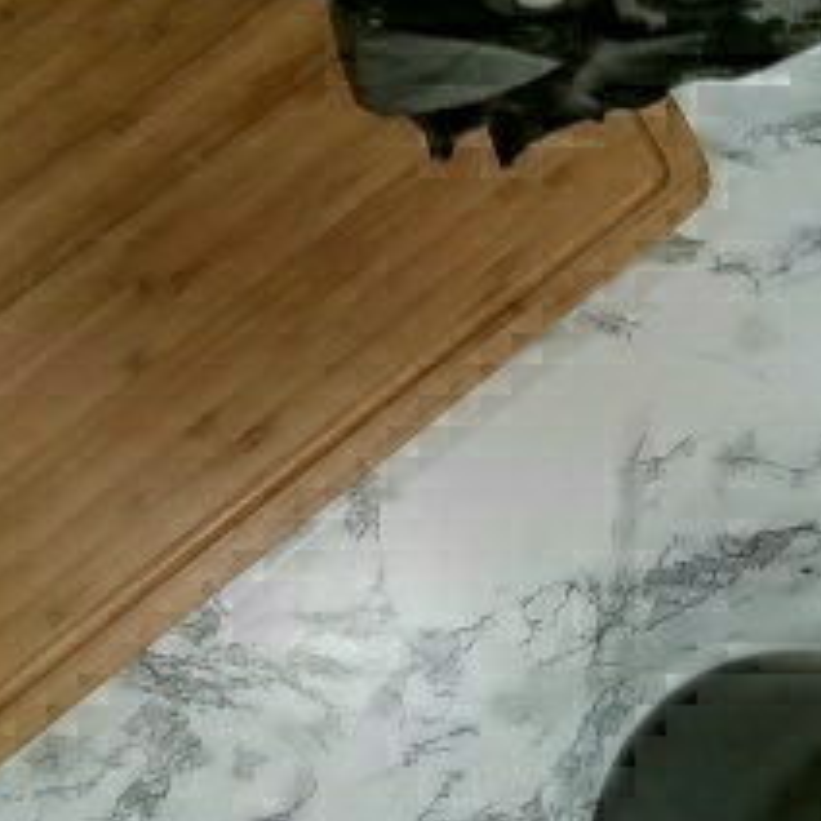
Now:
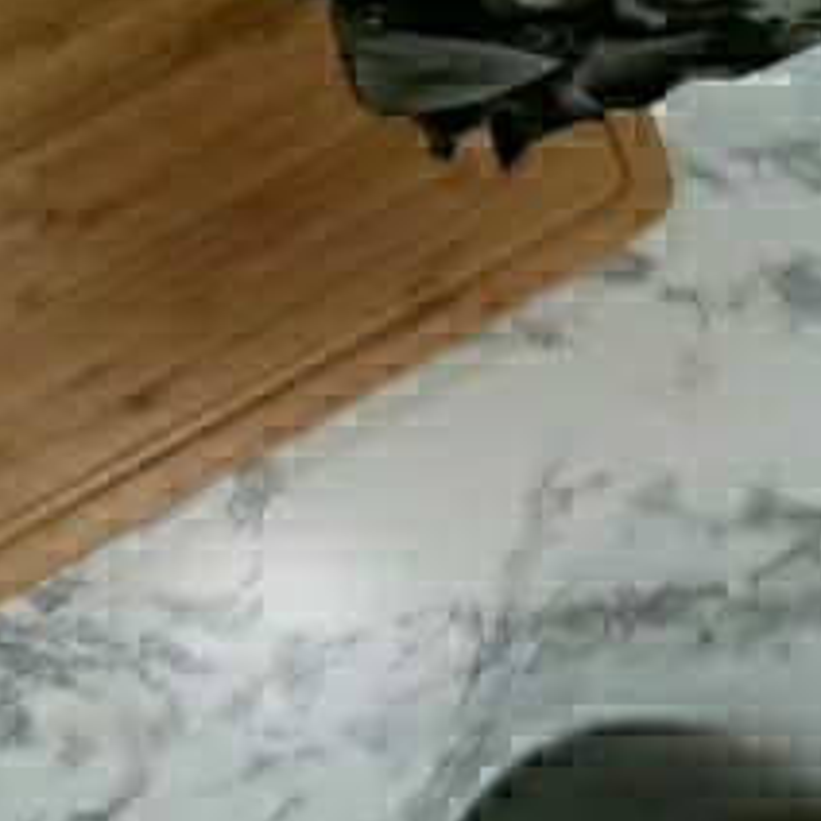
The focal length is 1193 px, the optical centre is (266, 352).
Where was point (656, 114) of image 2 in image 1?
[683, 107]
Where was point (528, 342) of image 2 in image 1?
[597, 331]
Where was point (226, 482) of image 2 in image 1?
[340, 500]
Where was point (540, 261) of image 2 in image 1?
[597, 253]
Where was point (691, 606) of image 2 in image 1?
[787, 545]
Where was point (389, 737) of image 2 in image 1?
[531, 706]
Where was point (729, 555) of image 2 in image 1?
[816, 494]
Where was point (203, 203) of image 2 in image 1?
[281, 249]
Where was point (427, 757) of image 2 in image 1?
[570, 718]
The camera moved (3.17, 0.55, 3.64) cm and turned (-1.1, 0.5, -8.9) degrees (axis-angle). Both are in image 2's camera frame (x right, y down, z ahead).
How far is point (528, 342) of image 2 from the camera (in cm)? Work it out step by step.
Match in image 1: (597, 331)
Lens distortion: small
Without the rotation = (597, 331) rotated by (1.1, -0.5, 8.9) degrees = (587, 359)
Disparity in x = 587 - 528 = 59 px
Pixels from centre = 587 - 266 = 321 px
Depth = (focal length * move right - pixels from centre * move ahead) / disparity = (1193 * 3.17 - 321 * 3.64) / 59 = (3781.81 - 1168.44) / 59 = 2613.37 / 59 = 44.3 cm
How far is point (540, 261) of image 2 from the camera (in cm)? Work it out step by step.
Match in image 1: (597, 253)
Lens distortion: small
Without the rotation = (597, 253) rotated by (1.1, -0.5, 8.9) degrees = (599, 282)
Disparity in x = 599 - 540 = 59 px
Pixels from centre = 599 - 266 = 333 px
Depth = (focal length * move right - pixels from centre * move ahead) / disparity = (1193 * 3.17 - 333 * 3.64) / 59 = (3781.81 - 1212.12) / 59 = 2569.69 / 59 = 43.6 cm
